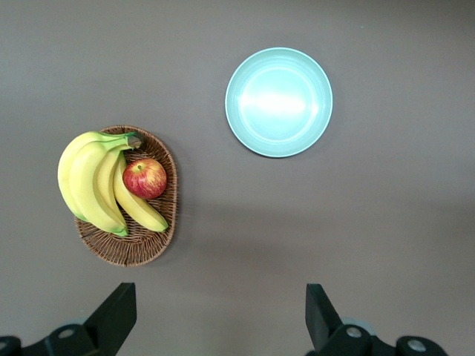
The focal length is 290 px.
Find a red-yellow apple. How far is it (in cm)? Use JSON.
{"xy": [145, 179], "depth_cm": 51.1}
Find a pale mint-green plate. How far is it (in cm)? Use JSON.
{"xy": [280, 101], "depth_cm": 54.7}
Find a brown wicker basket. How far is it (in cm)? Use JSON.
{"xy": [159, 239], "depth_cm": 57.9}
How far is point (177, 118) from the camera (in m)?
0.57
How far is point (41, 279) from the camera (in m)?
0.62
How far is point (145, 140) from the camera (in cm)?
55.2
